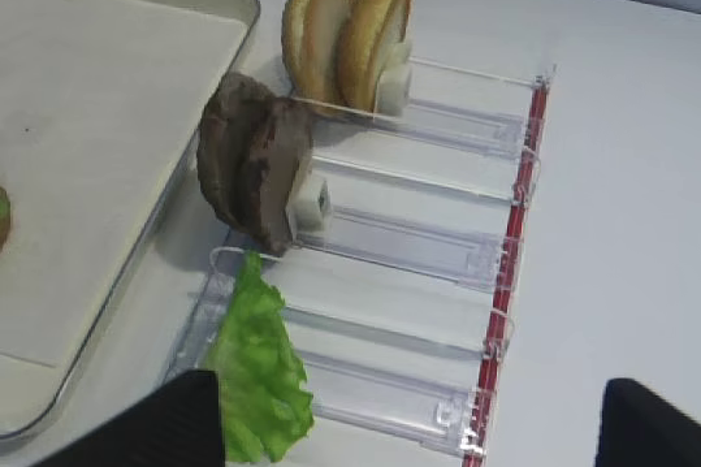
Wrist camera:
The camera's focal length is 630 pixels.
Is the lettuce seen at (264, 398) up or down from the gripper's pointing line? down
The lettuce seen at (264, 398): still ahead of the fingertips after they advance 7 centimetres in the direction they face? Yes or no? yes
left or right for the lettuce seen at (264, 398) left
